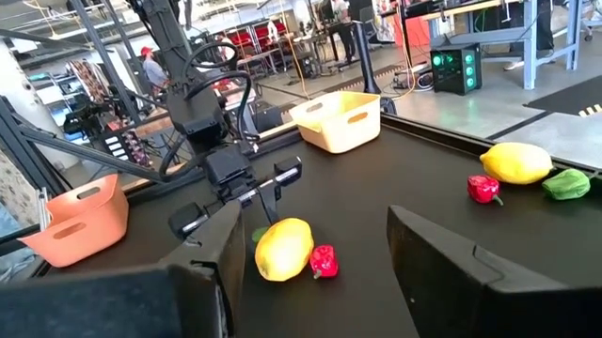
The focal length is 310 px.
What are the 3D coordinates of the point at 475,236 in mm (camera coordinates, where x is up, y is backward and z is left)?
(-70, -314, -181)

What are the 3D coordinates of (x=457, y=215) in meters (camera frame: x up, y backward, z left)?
(-0.054, -0.350, -0.181)

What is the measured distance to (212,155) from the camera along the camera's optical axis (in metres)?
0.364

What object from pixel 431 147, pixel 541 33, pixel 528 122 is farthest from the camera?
pixel 541 33

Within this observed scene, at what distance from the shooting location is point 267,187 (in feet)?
1.301

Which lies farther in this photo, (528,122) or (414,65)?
(414,65)

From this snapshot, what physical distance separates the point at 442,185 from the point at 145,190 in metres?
0.619

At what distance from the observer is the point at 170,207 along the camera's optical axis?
61.8cm

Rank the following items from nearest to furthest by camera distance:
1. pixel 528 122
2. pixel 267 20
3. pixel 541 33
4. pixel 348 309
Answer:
1. pixel 348 309
2. pixel 528 122
3. pixel 541 33
4. pixel 267 20

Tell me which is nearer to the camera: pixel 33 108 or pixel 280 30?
pixel 33 108

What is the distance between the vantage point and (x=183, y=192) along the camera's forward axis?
67.4 cm

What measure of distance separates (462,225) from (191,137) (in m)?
0.331

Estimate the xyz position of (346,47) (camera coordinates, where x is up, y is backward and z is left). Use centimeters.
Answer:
(184.1, -463.2, -70.5)

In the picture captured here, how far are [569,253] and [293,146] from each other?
1.771 ft

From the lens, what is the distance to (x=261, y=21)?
444.6cm

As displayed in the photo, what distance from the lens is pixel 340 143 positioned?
596 mm

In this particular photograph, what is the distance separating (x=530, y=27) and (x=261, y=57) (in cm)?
327.3

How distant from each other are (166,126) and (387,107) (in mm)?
1632

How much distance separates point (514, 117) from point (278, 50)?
3315 millimetres

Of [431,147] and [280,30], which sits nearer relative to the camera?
[431,147]

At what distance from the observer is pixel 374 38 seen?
4.607m

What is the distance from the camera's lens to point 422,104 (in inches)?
132.07

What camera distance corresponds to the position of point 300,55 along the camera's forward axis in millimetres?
4694
